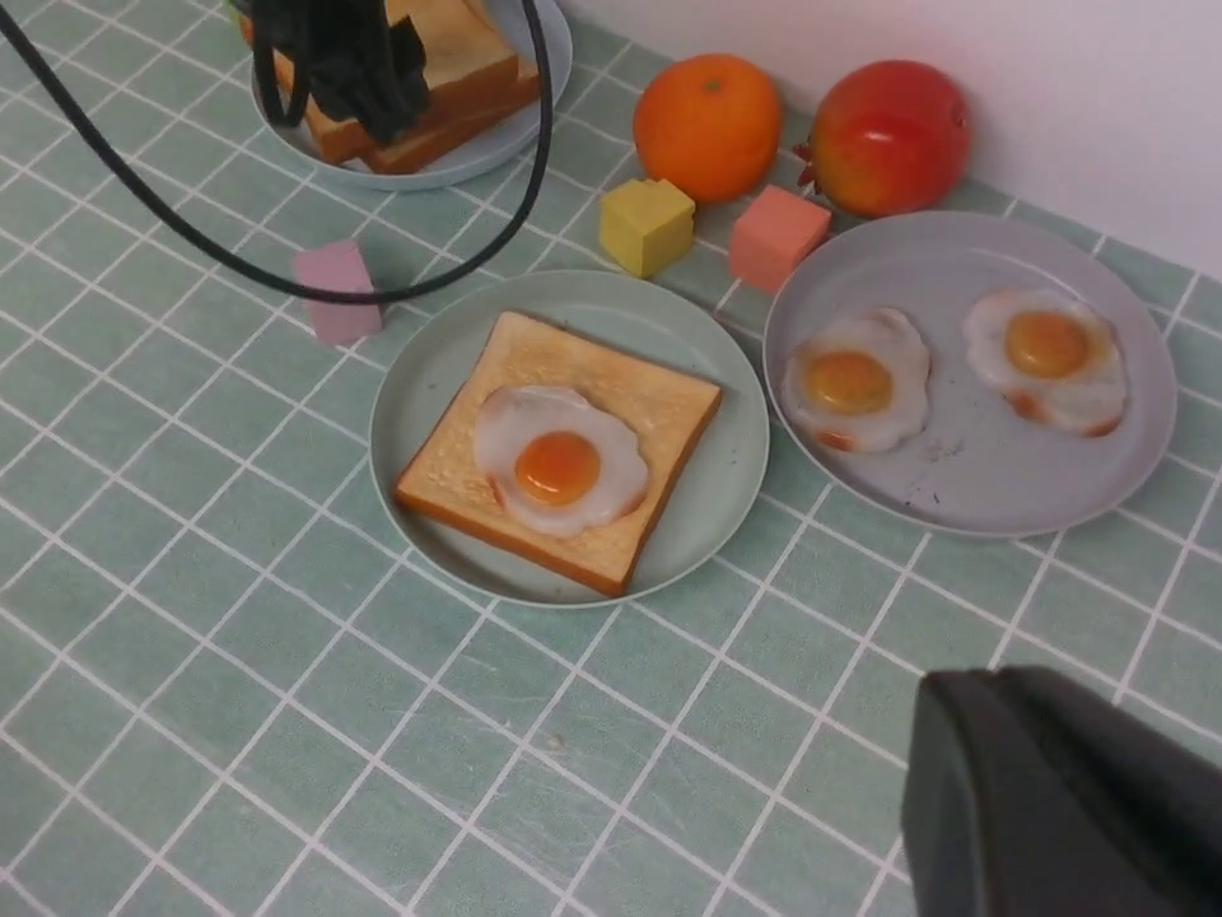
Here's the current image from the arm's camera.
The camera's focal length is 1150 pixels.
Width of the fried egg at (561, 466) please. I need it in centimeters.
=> 8.6 cm
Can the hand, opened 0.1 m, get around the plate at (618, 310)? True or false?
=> False
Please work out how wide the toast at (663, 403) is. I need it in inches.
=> 4.5 in
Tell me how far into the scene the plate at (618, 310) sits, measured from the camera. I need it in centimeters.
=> 58.4 cm
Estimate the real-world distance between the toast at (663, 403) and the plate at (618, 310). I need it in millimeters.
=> 69 mm
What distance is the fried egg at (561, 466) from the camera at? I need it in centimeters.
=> 51.8 cm
